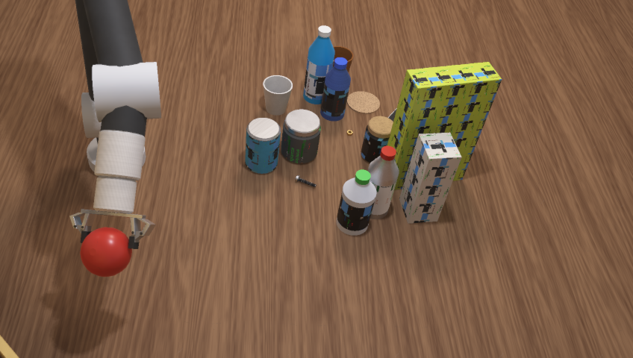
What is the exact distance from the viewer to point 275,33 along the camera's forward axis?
72.71 inches

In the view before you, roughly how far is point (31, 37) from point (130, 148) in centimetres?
86.8

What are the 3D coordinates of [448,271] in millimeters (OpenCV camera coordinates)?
(272, 189, 1338)

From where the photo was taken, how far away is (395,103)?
1692 mm

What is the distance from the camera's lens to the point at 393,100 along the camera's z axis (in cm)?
170.0

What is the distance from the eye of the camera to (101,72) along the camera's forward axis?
1038 millimetres

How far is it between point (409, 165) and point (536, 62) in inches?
29.20

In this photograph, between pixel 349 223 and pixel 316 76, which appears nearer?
pixel 349 223

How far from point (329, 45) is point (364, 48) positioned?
31.9cm

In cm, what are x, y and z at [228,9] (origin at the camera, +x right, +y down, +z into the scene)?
(-25.6, -49.6, 190.6)

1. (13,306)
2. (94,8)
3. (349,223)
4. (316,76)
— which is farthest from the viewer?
(316,76)

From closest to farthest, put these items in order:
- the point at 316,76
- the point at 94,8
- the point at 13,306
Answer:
the point at 94,8 → the point at 13,306 → the point at 316,76

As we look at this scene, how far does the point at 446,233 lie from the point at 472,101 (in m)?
0.289

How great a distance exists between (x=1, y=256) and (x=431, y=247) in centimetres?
85.4

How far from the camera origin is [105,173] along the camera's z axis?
1035 millimetres

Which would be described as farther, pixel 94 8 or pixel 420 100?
pixel 420 100

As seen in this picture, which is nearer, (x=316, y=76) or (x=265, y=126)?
(x=265, y=126)

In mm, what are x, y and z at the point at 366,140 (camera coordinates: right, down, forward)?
(115, -88, 1491)

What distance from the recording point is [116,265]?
1030 millimetres

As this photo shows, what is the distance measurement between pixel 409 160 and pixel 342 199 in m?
0.191

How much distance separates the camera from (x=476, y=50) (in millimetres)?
1900

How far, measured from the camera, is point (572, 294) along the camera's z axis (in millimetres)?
1330

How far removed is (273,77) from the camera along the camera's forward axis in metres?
1.593
